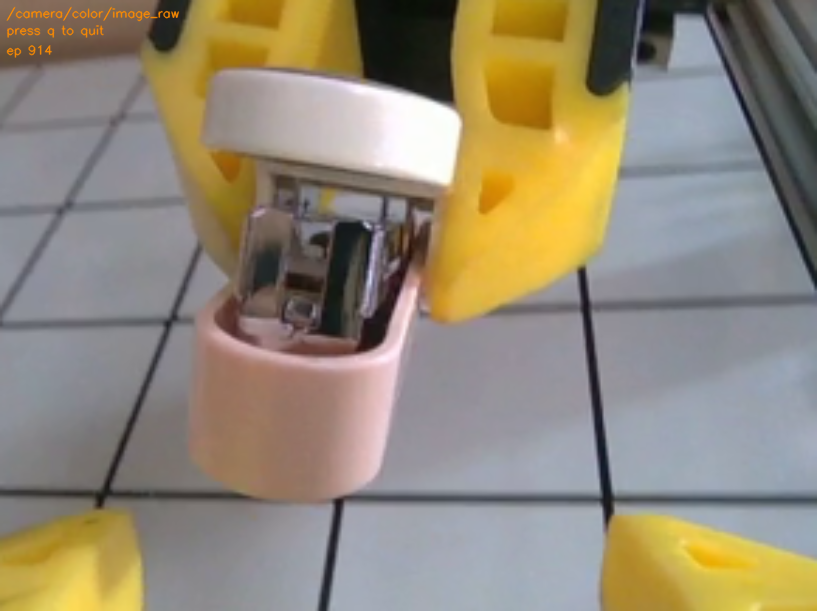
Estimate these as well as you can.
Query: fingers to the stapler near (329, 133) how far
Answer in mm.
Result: 47 millimetres
